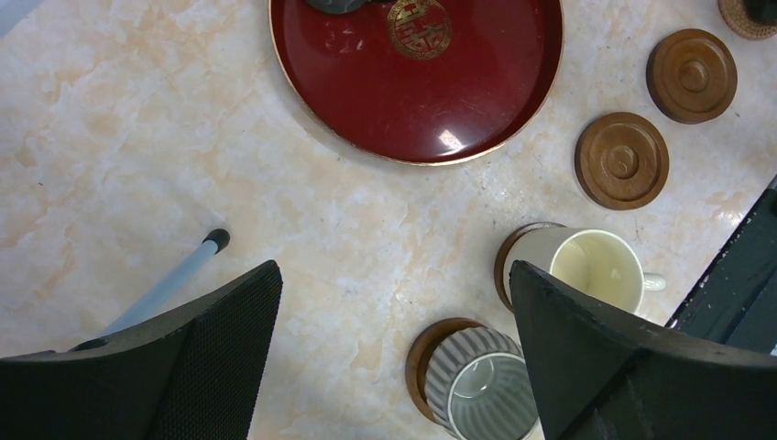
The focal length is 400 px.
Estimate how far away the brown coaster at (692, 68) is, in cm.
46.8
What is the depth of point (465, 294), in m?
0.42
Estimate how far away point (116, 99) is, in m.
0.38
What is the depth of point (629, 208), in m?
0.44
